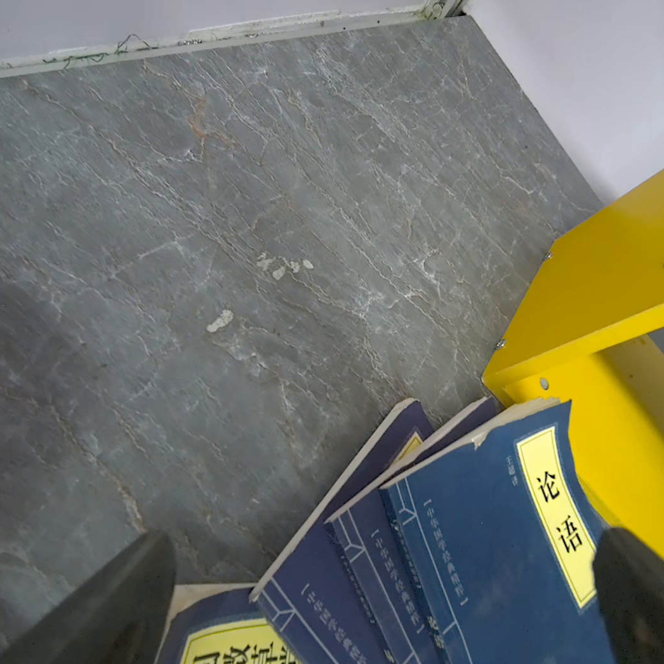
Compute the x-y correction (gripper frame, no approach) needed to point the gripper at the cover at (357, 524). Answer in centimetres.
The in-plane displacement from the gripper axis to the cover at (357, 524) amounts to 0.7 centimetres left and 8.8 centimetres down.
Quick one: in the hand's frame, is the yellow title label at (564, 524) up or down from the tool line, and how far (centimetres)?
For the arm to point straight at the yellow title label at (564, 524), its up/down shift in the tool frame is 13.2 centimetres down.
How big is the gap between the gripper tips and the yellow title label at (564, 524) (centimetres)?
The yellow title label at (564, 524) is 21.0 centimetres away.
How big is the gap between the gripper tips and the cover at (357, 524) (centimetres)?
The cover at (357, 524) is 11.9 centimetres away.
